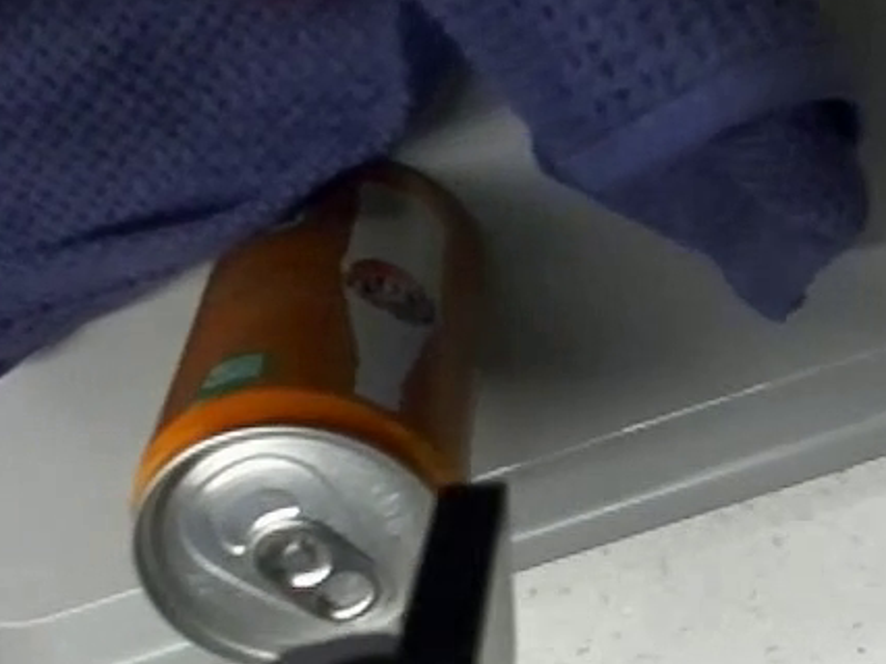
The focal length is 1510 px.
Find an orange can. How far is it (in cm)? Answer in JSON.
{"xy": [312, 440], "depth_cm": 24.6}
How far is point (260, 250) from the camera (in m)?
0.29
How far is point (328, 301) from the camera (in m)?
0.27
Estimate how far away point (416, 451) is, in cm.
25.1
